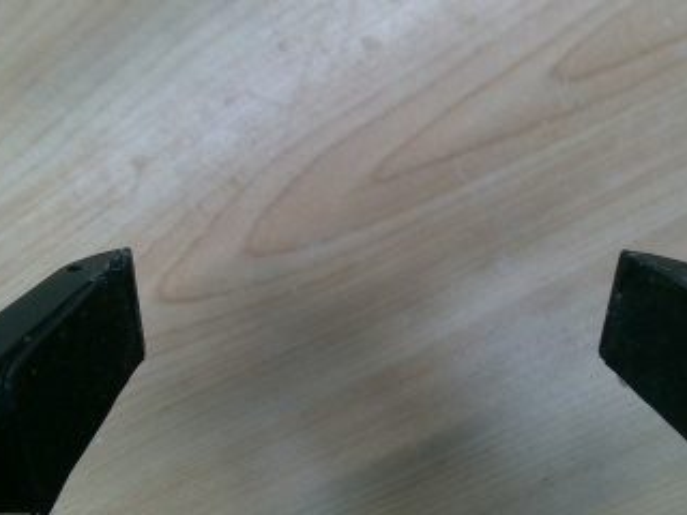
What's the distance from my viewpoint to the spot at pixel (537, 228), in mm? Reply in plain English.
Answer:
The depth of the spot at pixel (537, 228) is 121 mm.
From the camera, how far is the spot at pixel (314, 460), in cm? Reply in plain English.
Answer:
The spot at pixel (314, 460) appears at a camera distance of 13.4 cm.
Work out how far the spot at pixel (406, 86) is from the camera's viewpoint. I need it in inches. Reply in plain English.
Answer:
The z-distance from the camera to the spot at pixel (406, 86) is 4.6 in.
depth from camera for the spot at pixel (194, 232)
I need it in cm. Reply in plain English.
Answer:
The z-distance from the camera to the spot at pixel (194, 232) is 12.5 cm.
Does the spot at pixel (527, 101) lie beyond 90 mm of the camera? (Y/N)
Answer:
Y.
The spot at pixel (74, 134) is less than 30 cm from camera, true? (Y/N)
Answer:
Y.
